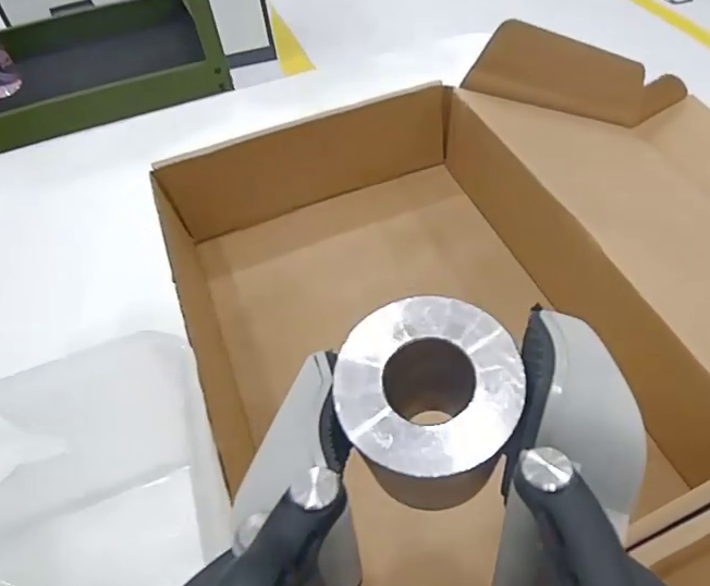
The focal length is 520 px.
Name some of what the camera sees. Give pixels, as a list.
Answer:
- silver metal ring (365, 426)

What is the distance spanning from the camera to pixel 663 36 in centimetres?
182.1

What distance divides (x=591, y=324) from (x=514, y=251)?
0.088 metres

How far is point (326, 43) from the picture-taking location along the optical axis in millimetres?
1959

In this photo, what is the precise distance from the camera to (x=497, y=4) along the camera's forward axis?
207.3 centimetres

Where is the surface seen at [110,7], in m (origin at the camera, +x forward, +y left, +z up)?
(1.121, 0.464, 0.542)

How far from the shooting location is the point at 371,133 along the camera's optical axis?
15.59 inches

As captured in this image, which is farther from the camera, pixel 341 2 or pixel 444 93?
pixel 341 2

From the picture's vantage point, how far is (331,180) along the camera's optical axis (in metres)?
0.410

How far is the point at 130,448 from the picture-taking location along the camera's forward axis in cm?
27.8

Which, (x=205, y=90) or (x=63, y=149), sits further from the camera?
(x=205, y=90)

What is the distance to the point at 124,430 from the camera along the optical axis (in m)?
0.268

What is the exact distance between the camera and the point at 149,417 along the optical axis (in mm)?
267

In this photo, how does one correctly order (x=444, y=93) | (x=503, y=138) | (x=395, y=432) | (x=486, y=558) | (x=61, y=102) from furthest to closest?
(x=61, y=102) → (x=444, y=93) → (x=503, y=138) → (x=486, y=558) → (x=395, y=432)

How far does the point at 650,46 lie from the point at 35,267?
204.7cm

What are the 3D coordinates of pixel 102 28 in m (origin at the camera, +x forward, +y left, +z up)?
(1.133, 0.483, 0.505)

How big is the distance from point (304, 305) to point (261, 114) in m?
0.239

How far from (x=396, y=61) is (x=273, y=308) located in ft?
1.061
